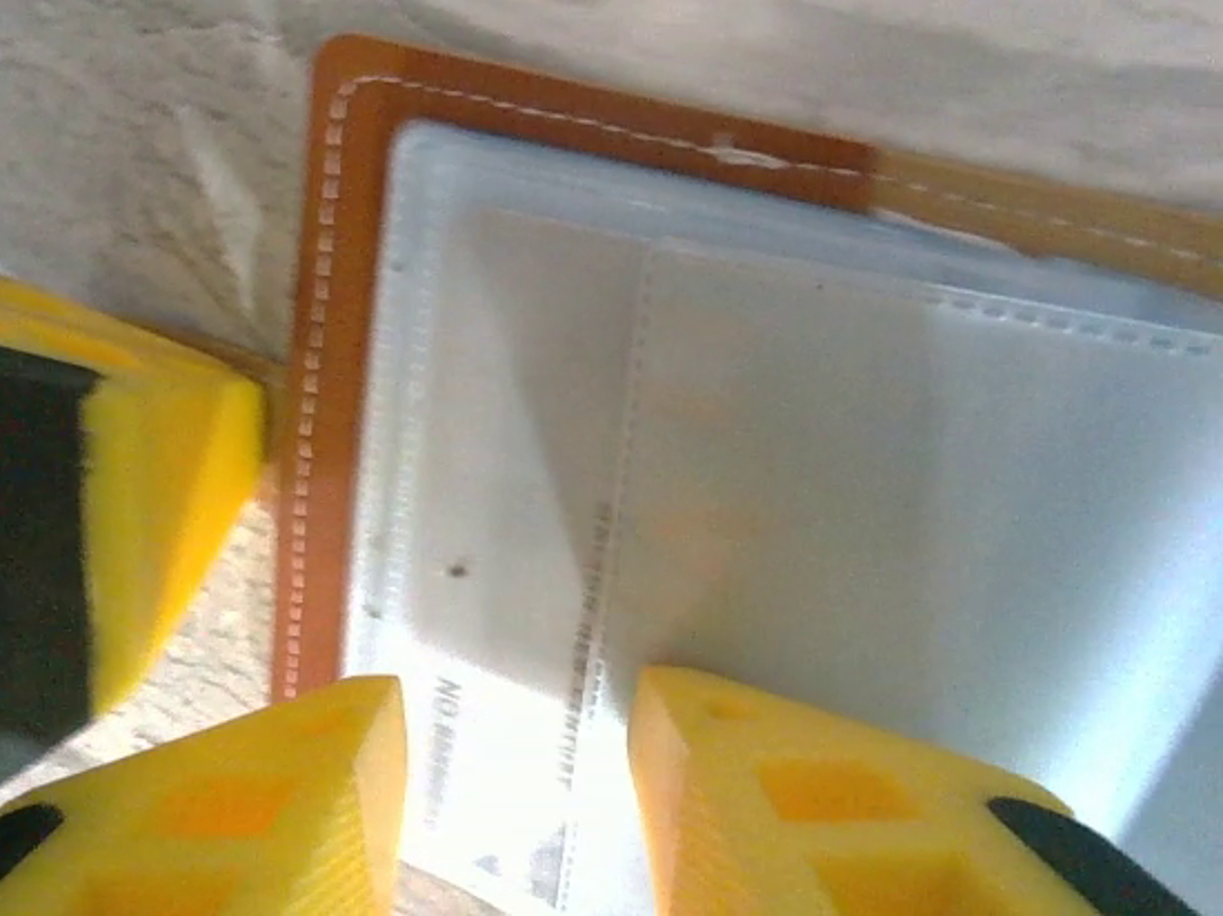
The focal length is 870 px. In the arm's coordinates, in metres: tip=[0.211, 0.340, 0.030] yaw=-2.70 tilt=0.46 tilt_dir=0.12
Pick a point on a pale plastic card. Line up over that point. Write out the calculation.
Pale plastic card: pixel (476, 728)
Where the gripper would land: (552, 671)
Offset right in the picture: about -0.011 m
Offset up in the picture: about -0.011 m
Picture right, in the arm's axes = (cos(yaw), sin(yaw)) = (cos(-2.70), sin(-2.70)) = (-0.904, -0.427)
Picture up, in the arm's axes = (-sin(yaw), cos(yaw)) = (0.427, -0.904)
Move = offset right * picture right + offset up * picture up = -0.011 * (-0.904, -0.427) + (-0.011) * (0.427, -0.904) = (0.005, 0.015) m
Target = tip + move = (0.211, 0.340) + (0.005, 0.015) = (0.216, 0.355) m
Distance to move = sqrt(0.005^2 + 0.015^2) = 0.016 m
Lined up before the move (within 0.02 m)? 0.016 < 0.02, so yes
